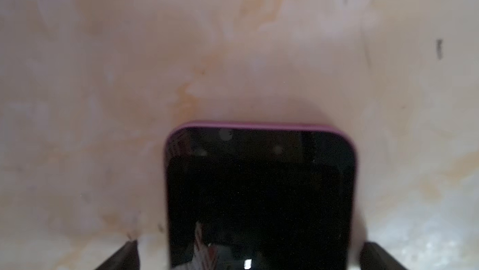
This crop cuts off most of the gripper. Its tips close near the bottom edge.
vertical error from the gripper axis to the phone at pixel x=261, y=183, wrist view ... Up 0.029 m.
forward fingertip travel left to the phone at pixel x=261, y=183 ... 0.009 m.
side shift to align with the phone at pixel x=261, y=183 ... Right 0.006 m.
